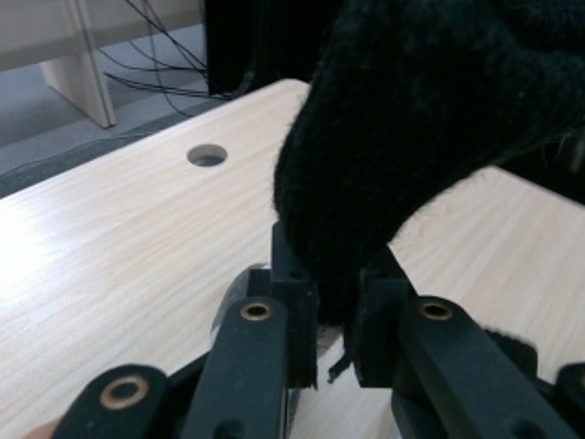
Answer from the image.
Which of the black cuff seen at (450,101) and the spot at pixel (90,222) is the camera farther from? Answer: the spot at pixel (90,222)
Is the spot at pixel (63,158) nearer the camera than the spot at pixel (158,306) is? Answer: nope
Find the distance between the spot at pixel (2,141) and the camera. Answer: 1610 mm
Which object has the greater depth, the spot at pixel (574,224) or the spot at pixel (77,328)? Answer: the spot at pixel (574,224)
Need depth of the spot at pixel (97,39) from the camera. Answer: 1508 mm
